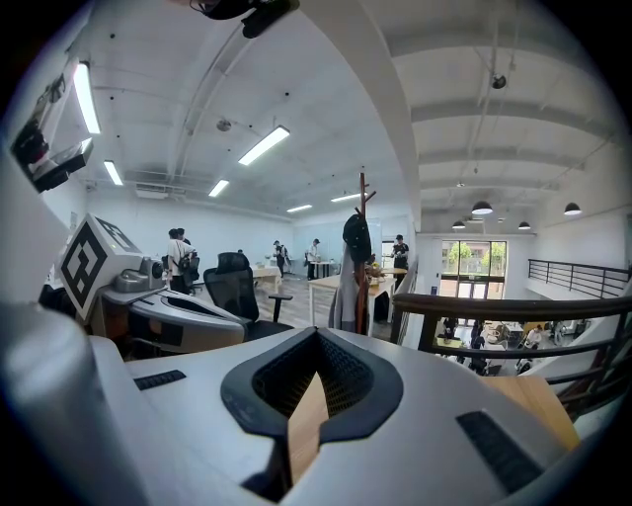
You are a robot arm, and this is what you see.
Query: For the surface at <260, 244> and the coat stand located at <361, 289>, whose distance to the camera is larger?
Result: The surface at <260, 244>
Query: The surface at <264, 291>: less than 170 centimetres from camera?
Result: No
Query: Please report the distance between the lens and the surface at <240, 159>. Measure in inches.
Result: 82.7 inches
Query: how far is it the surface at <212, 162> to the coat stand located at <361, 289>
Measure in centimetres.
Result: 458.6 centimetres
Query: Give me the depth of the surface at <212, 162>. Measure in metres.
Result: 3.072 metres
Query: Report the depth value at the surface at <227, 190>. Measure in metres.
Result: 4.361 metres
